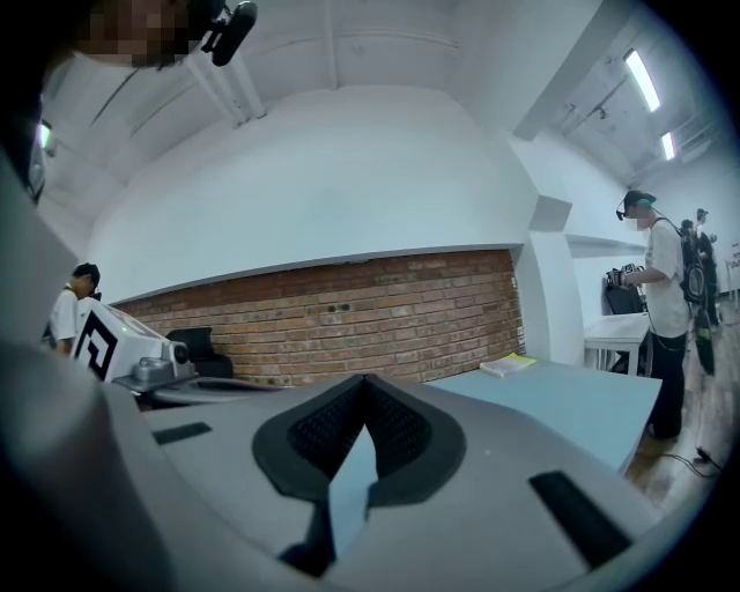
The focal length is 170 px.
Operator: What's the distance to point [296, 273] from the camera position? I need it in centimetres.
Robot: about 91.0 centimetres
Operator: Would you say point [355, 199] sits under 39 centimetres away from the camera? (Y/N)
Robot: N
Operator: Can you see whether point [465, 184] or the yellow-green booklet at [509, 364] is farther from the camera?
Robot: point [465, 184]
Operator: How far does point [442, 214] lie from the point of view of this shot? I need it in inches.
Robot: about 32.2 inches
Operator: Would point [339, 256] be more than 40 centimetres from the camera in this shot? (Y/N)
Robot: Y
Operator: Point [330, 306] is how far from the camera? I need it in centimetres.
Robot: about 88.7 centimetres
